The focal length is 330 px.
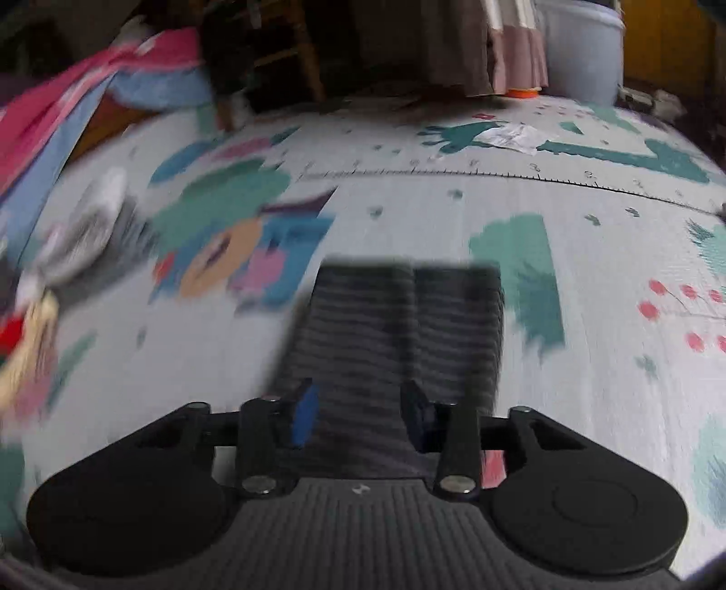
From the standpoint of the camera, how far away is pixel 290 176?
578 mm

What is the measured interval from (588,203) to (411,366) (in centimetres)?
36.6

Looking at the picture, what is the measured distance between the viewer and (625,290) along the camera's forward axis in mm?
261

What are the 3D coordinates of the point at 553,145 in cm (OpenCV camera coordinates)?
(38.3, -31.3, 51.6)

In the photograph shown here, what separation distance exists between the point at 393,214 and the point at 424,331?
0.21 m

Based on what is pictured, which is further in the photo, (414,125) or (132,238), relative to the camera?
(414,125)

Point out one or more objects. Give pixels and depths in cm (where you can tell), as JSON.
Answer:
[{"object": "paper scrap", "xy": [513, 136], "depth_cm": 55.2}, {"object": "white bucket", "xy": [586, 50]}]

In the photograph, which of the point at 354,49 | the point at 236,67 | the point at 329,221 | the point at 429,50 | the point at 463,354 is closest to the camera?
the point at 463,354

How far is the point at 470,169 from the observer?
47.3 centimetres

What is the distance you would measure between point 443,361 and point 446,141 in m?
0.50

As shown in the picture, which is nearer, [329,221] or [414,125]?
[329,221]

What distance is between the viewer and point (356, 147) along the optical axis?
61.6 centimetres

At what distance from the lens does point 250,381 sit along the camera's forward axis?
27.7cm

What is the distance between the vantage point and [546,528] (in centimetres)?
3.9

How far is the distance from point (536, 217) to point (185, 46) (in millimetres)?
1114

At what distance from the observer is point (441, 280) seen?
0.895 feet

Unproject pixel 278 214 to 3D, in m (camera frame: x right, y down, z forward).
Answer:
(-0.115, -0.135, 0.475)

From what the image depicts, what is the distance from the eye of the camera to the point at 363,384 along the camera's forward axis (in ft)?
0.77
